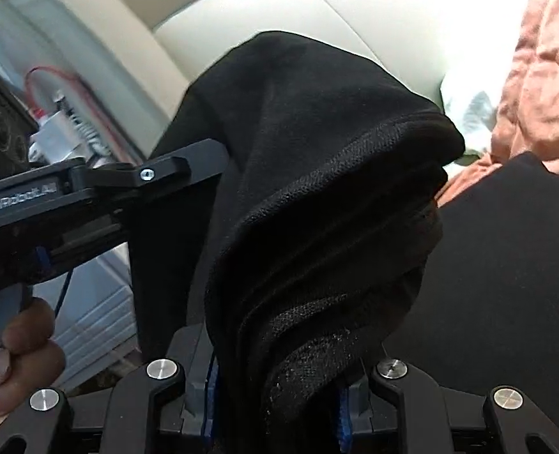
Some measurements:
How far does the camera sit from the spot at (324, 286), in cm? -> 8.4
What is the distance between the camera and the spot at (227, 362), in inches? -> 3.4
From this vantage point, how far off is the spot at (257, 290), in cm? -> 8.3
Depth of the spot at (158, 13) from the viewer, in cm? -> 59.0
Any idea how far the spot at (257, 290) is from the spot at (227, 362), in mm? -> 18
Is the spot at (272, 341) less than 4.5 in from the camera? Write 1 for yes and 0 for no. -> 1
